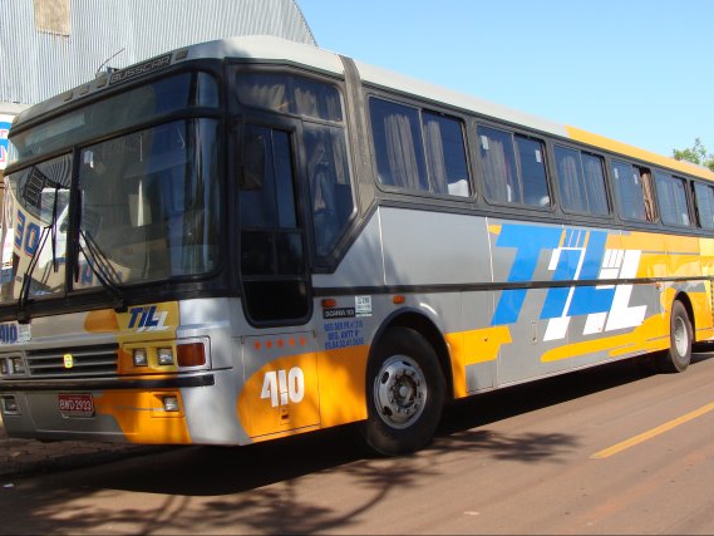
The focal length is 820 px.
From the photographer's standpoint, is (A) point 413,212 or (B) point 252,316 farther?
(A) point 413,212

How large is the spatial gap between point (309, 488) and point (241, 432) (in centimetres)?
100

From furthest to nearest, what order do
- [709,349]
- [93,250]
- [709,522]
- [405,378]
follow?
[709,349] > [405,378] > [93,250] > [709,522]

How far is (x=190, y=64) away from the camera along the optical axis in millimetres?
6110

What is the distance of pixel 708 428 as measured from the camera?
27.3 ft

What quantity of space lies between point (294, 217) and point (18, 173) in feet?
8.69

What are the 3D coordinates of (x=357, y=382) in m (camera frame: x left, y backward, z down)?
(0.00, -6.82, 0.95)

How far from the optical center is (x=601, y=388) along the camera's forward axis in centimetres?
1226

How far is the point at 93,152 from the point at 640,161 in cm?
931

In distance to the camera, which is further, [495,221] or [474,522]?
[495,221]

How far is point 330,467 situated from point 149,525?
6.74ft

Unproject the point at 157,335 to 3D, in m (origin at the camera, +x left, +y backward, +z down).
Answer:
(1.42, -5.81, 0.48)

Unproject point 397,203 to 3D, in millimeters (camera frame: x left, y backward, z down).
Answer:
(-371, -7558, -592)

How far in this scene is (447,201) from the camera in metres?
8.27

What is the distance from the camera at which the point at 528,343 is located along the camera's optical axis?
30.7 feet

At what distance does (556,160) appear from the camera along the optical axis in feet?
34.4

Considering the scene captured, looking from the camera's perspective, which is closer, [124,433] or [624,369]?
[124,433]

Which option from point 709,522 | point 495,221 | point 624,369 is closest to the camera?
point 709,522

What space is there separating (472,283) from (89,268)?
12.8ft

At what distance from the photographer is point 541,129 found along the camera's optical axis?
10284 mm

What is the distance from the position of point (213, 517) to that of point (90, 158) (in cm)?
296

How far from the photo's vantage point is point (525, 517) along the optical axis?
5378 millimetres

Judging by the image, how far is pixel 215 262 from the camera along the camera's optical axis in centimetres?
580
